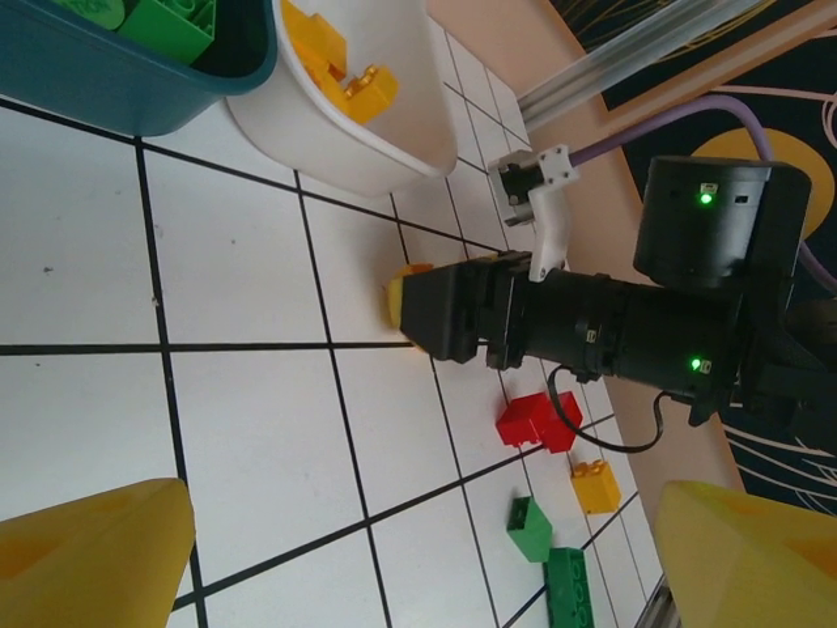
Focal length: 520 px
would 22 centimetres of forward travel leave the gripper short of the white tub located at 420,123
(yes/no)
Yes
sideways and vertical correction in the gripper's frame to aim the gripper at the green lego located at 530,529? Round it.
Right by 8 centimetres, down by 25 centimetres
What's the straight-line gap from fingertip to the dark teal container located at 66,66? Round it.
Approximately 20 centimetres
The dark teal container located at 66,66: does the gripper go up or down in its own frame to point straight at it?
Up
